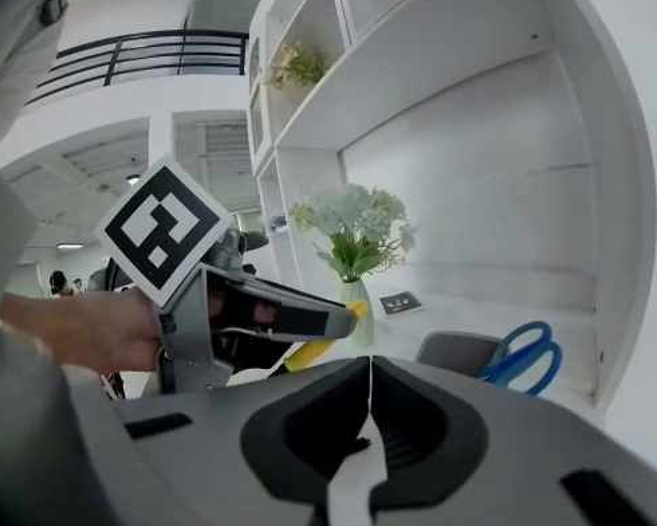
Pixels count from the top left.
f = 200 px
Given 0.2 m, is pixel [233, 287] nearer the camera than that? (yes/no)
yes
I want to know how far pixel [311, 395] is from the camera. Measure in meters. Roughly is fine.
0.07 m
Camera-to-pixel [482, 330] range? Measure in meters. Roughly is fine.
0.27 m
